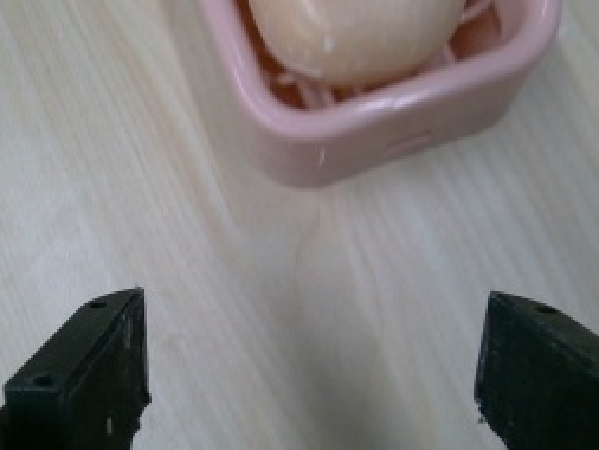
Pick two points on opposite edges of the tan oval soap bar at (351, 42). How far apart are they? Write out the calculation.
Physical size ≈ 4.4 cm
Endpoints: (266, 42), (443, 42)
Apparent size = 443 - 266 = 177 px
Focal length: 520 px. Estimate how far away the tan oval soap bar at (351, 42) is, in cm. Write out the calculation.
Distance = focal length × physical size / apparent size = 520 × 4.4 / 177 = 12.9 cm
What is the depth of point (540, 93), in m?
0.156
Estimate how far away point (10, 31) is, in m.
0.171
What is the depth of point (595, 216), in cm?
15.0
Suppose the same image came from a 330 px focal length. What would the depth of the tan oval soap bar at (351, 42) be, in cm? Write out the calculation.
Distance = focal length × physical size / apparent size = 330 × 4.4 / 177 = 8.2 cm
